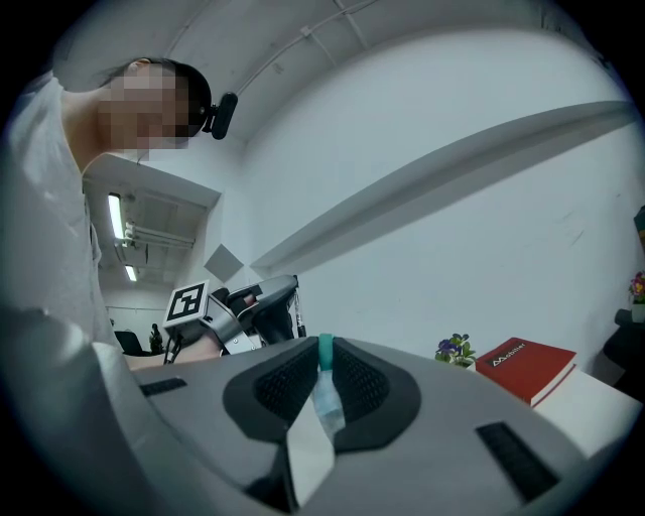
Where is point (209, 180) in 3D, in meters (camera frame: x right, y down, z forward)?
(-0.950, -0.657, 0.995)

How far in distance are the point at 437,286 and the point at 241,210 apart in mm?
1314

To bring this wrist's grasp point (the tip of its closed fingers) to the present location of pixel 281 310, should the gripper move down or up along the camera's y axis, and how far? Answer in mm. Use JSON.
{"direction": "down", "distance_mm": 24}

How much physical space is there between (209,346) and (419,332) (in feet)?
2.152

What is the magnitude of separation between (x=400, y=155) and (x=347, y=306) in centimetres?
68.9

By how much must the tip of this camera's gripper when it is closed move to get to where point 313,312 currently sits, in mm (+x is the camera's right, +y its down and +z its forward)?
(-51, 230, 693)

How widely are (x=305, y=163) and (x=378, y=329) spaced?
36.74 inches

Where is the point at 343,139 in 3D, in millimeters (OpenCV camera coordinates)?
(95, -622, 661)

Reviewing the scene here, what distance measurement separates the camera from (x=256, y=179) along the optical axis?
1101mm

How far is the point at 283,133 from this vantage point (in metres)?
1.024

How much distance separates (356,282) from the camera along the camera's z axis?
695 millimetres

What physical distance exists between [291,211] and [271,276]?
497mm

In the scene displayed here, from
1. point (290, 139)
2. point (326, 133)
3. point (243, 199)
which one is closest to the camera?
point (326, 133)

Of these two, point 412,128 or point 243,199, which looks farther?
point 243,199

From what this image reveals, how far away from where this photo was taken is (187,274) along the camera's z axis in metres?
2.422

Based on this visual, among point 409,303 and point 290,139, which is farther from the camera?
point 290,139

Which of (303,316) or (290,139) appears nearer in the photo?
(303,316)

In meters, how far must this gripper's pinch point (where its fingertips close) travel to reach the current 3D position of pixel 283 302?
0.131

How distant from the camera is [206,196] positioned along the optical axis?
3.386 feet

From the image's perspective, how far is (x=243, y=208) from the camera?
1.091 metres

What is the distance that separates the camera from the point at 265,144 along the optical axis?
3.846ft

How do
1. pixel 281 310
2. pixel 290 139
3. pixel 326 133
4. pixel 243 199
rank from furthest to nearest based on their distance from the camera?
1. pixel 243 199
2. pixel 290 139
3. pixel 326 133
4. pixel 281 310

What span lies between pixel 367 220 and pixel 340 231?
15.1cm

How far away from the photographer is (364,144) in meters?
0.587

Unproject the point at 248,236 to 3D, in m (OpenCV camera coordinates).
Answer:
(-0.539, -0.172, 1.008)

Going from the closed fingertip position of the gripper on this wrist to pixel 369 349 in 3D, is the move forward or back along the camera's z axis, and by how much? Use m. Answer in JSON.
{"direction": "back", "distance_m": 0.023}

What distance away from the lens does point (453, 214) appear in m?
0.496
